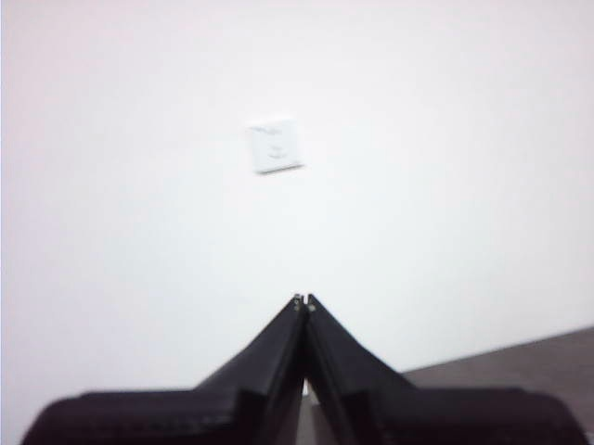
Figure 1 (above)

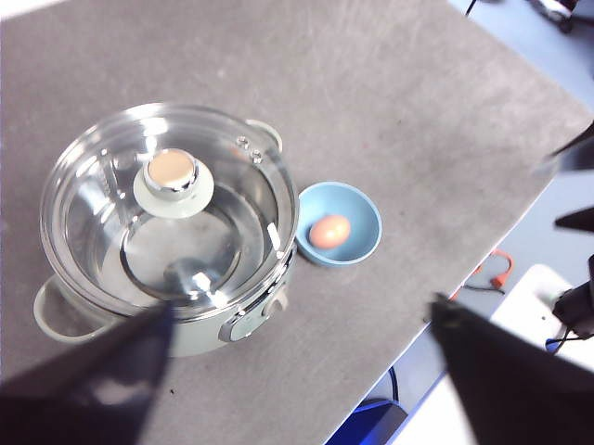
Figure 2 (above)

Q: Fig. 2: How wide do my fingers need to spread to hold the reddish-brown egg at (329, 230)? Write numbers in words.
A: five centimetres
